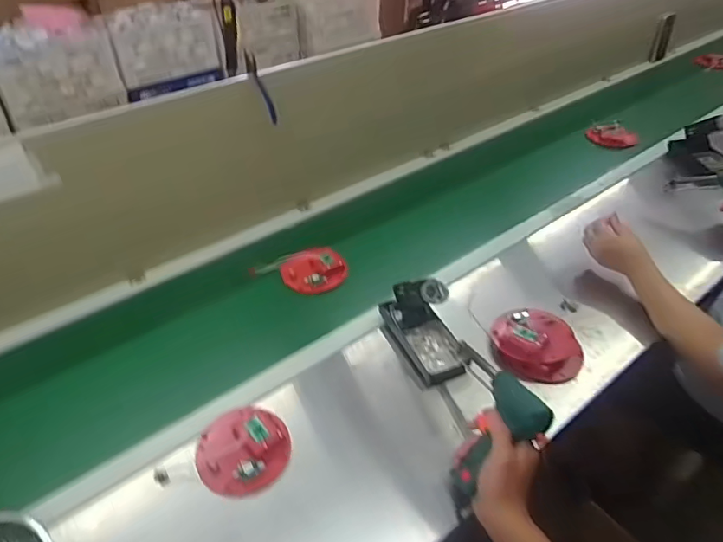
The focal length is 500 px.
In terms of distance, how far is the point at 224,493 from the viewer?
0.611 m

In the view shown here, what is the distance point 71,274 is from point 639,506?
1434mm

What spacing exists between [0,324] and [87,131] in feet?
1.481

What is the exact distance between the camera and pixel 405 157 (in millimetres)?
1278

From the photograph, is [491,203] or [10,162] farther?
[491,203]

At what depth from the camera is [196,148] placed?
122.5cm

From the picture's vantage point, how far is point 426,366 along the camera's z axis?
75.4 cm

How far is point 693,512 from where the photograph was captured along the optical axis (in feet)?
3.724

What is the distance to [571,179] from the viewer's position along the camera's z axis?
4.870 ft

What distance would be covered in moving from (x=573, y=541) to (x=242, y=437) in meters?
0.870

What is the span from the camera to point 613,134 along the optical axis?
131.2 centimetres

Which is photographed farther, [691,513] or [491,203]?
[491,203]

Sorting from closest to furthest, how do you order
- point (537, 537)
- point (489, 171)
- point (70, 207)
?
point (537, 537) → point (70, 207) → point (489, 171)

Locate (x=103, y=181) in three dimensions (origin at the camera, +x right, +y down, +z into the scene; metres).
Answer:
(-0.600, -0.209, 1.149)

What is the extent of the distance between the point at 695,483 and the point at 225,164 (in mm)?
1299

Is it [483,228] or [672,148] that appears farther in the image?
[483,228]

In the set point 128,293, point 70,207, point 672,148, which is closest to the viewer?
point 128,293

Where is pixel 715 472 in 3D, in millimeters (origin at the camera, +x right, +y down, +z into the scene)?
(737, 419, 1075)

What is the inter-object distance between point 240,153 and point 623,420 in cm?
111.1

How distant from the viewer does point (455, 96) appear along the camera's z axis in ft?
5.330

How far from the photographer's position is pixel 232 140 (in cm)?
123.5

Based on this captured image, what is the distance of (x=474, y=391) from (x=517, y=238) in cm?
35.7

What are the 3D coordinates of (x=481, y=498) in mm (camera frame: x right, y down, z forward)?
(139, 263, 588)
